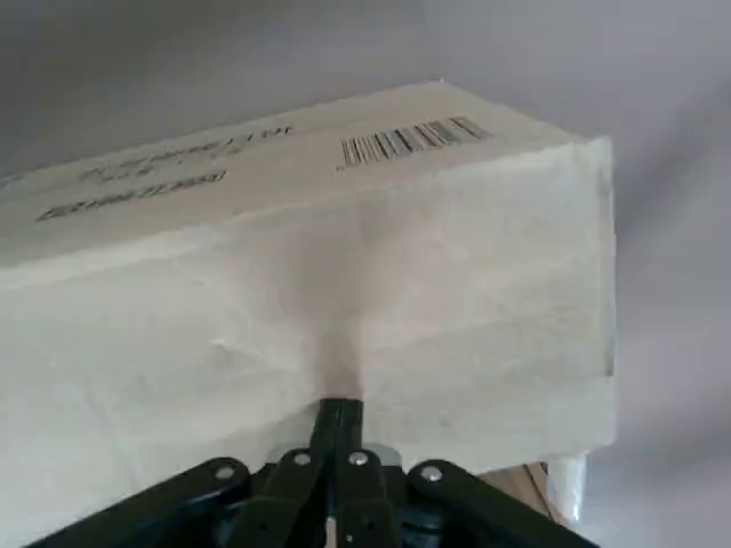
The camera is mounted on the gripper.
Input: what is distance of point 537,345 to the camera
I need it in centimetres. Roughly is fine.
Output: 15 centimetres.
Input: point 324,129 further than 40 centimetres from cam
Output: No.
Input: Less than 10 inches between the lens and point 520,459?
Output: Yes.
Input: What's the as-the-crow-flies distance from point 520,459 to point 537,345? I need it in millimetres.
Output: 50 millimetres.
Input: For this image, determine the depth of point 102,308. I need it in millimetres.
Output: 132 millimetres.
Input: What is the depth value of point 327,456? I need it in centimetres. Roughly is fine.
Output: 12 centimetres.
